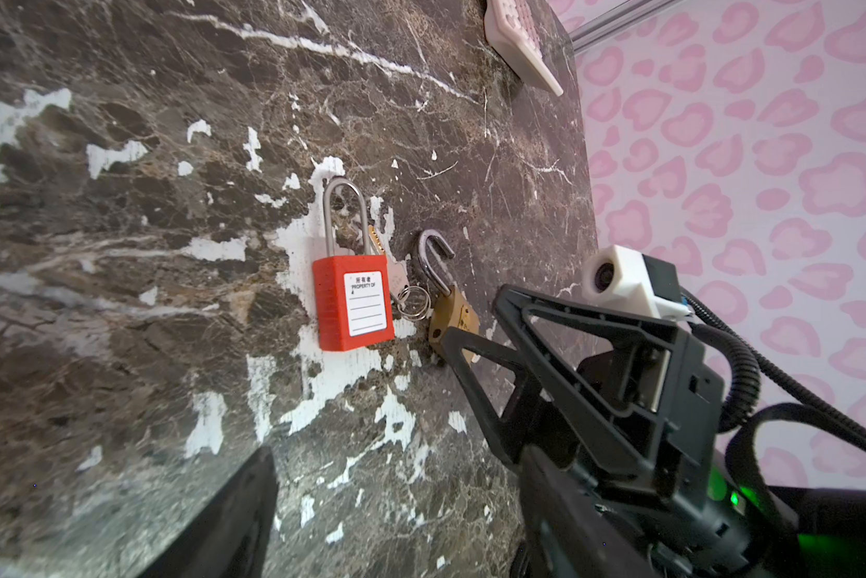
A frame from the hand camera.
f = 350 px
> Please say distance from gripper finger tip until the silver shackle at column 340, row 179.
5.6 in.
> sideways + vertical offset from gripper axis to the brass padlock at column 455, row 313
1.8 in right / 2.1 in down.
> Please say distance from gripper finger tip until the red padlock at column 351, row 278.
3.9 in.
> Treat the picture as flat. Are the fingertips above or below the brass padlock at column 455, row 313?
Below.
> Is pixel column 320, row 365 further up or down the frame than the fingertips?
Up.
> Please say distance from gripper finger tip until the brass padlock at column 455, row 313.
6.5 in.
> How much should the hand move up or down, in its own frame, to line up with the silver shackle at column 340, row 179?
1.6 in up.
